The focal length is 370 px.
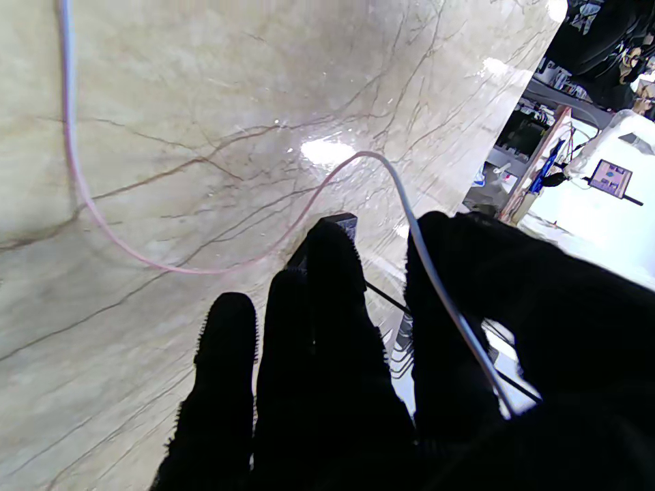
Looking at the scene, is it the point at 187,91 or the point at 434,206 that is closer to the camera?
the point at 187,91

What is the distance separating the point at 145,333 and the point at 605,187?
3.74 meters

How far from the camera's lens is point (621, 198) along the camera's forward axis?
2967 millimetres

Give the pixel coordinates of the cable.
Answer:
[429,266]

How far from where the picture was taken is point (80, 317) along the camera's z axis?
202 millimetres

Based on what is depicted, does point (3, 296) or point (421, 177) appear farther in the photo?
point (421, 177)

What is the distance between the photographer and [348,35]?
23.9 centimetres

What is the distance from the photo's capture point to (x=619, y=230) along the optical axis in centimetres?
303.9

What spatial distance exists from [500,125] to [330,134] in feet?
1.78

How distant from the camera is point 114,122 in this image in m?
0.16

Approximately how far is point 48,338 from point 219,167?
12.0cm

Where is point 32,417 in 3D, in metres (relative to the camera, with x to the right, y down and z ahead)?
(-0.159, 0.093, 0.215)

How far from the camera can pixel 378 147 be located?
35.4 centimetres

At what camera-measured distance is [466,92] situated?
1.505 feet

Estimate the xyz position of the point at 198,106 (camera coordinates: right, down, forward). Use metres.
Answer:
(-0.062, -0.067, 0.186)

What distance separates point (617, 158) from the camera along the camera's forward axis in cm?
289.5

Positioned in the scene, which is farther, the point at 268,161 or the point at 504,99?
the point at 504,99

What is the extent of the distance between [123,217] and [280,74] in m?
0.11
